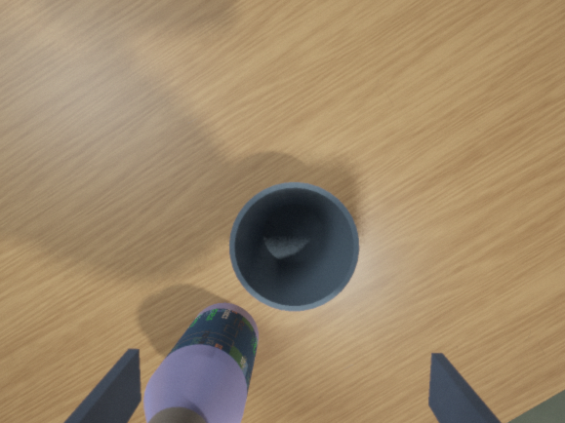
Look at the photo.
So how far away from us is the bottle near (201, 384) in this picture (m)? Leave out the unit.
0.19
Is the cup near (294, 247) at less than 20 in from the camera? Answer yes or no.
Yes.
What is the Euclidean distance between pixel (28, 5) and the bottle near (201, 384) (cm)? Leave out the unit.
29
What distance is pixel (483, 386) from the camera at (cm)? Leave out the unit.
30
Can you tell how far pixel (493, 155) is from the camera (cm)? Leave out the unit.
29
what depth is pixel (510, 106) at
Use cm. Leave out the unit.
29
